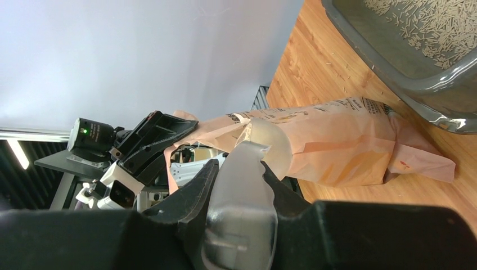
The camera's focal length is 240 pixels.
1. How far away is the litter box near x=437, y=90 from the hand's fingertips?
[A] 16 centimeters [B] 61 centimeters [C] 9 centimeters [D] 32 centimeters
A
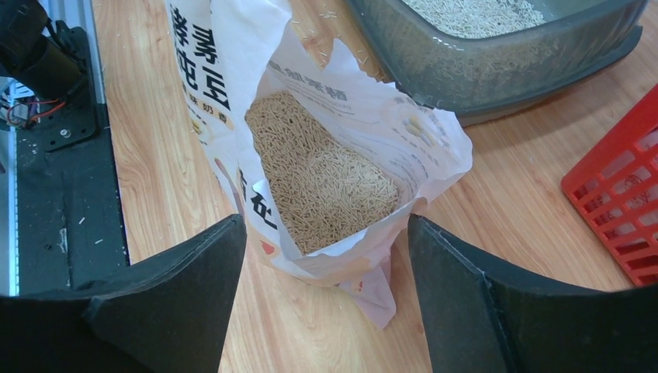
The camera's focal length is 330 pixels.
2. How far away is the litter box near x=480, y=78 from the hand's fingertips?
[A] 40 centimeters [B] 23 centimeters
B
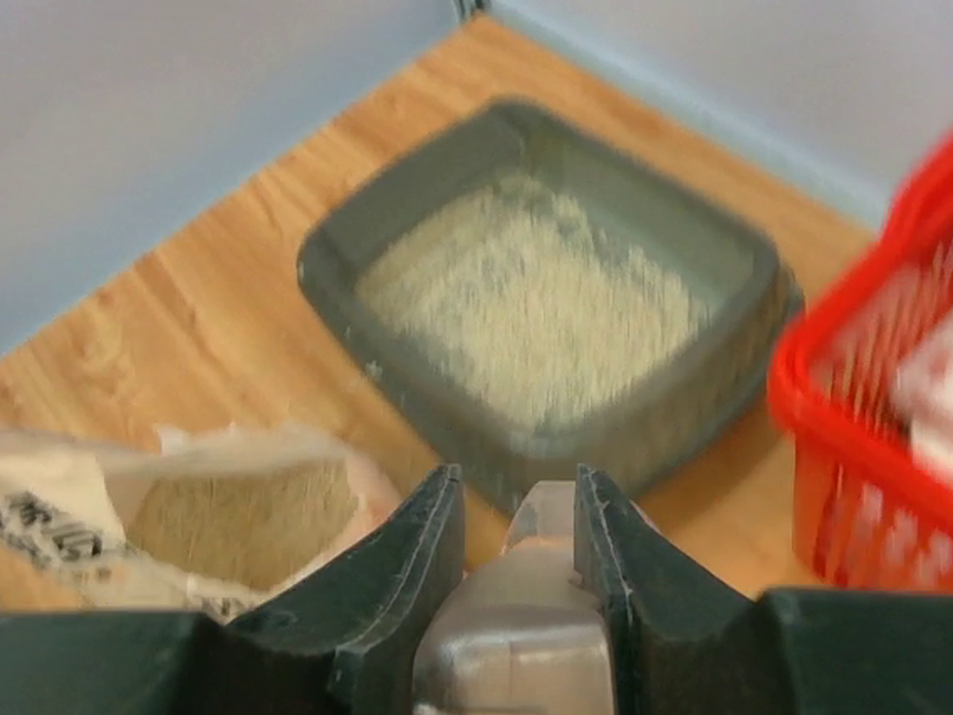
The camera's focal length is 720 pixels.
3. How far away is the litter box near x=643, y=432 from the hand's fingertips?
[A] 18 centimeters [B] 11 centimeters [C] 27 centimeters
C
